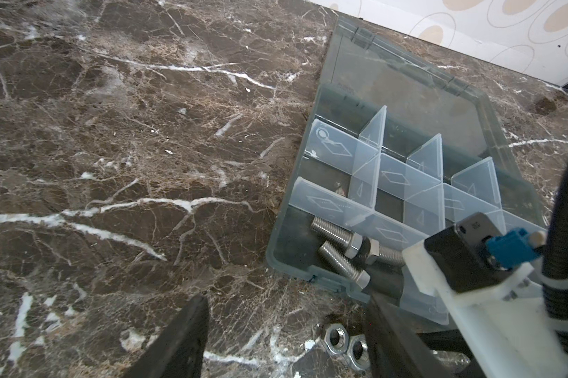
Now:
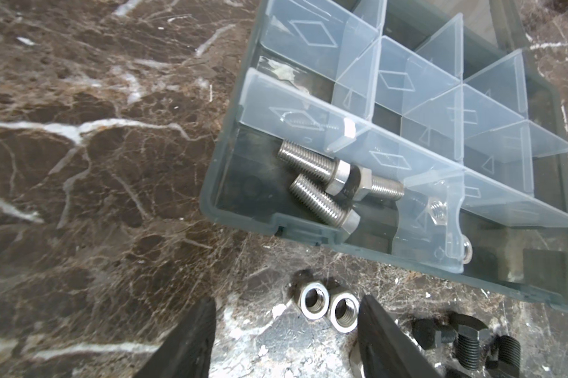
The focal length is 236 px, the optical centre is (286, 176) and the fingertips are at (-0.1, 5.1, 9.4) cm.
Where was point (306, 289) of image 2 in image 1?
[330, 328]
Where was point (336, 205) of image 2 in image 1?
[352, 266]
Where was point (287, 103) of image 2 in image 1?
[319, 195]
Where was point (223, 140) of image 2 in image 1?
[280, 217]
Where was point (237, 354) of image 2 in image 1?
[278, 375]
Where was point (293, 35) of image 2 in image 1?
[323, 149]
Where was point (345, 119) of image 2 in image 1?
[357, 207]
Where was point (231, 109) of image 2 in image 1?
[285, 197]
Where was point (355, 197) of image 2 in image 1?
[367, 261]
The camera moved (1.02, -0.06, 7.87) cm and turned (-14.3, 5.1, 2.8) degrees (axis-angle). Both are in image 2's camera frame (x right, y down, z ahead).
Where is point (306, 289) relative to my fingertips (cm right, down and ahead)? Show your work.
In image 1: (330, 328)
Lens distortion: small, but non-square pixels can throw off triangulation
Depth by eye ≈ 15.4 cm
Right of the camera ≈ 1.3 cm
Down from the camera ≈ 6.9 cm
From the fingertips = (right, down, depth) − fingertips = (1.3, 6.9, 15.4) − (-0.1, 5.1, 9.4) = (1.4, 1.8, 6.0) cm
Is that point where the fingertips would close? no
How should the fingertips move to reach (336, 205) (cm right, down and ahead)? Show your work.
In image 1: (352, 266)
Lens distortion: small
Corrected for the turn = (352, 266) rotated by (14.3, -5.1, -2.8) degrees = (329, 200)
Parallax in x = 329 − 336 = -7 px, too small to triangulate
Depth by eye ≈ 16.1 cm
Right of the camera ≈ 3.5 cm
Down from the camera ≈ 1.8 cm
From the fingertips = (right, down, depth) − fingertips = (3.5, 1.8, 16.1) − (-0.1, 5.1, 9.4) = (3.6, -3.3, 6.7) cm
Is that point where the fingertips would close? no
